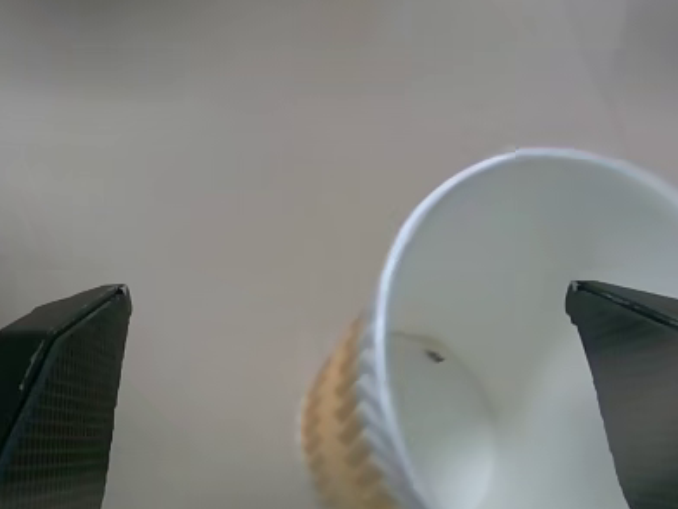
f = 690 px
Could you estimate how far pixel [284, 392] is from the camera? 18.2cm
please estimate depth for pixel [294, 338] 18.8cm
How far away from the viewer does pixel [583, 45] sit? 27.5cm
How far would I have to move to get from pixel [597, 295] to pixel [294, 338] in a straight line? 10.3cm
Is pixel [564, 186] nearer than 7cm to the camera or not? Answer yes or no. no
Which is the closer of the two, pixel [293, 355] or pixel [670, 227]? pixel [670, 227]
